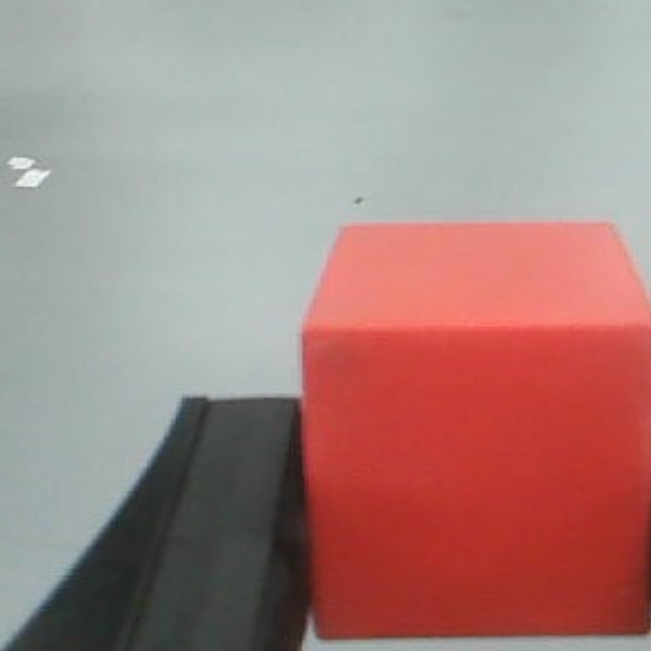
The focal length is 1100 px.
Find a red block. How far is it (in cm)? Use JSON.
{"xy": [481, 409], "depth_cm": 10.5}
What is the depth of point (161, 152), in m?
2.278
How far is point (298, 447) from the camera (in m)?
0.108
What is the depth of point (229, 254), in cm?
193.9
